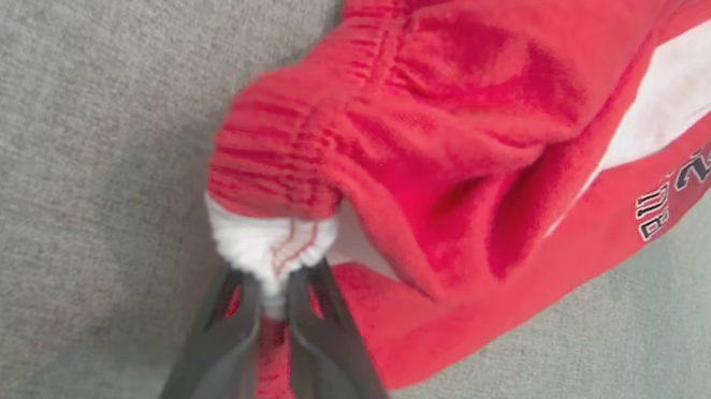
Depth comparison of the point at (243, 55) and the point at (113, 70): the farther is the point at (243, 55).
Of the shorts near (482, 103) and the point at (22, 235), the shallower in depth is the point at (22, 235).
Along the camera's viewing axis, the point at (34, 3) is nine centimetres out.
